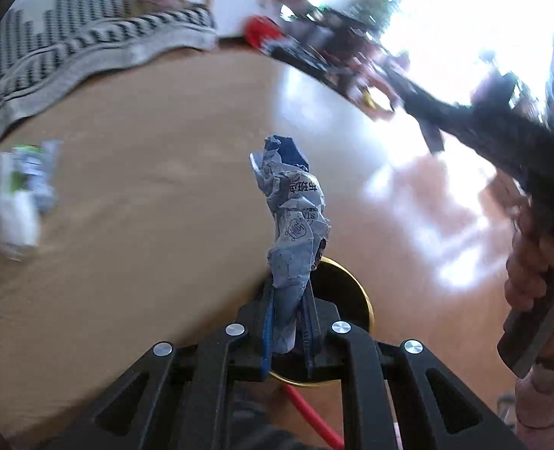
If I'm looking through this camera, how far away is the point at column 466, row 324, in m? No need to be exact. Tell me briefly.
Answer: I'd estimate 0.77 metres.
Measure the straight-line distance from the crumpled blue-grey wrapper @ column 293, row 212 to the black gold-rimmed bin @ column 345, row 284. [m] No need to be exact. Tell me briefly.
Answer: Approximately 0.39 metres.
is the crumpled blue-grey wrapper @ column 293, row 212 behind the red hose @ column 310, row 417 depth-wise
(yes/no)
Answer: no
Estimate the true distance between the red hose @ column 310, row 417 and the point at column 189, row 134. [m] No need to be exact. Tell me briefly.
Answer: Around 0.59 metres, point to point.
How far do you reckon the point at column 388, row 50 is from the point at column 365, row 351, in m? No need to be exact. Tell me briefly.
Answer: Just about 2.05 metres.
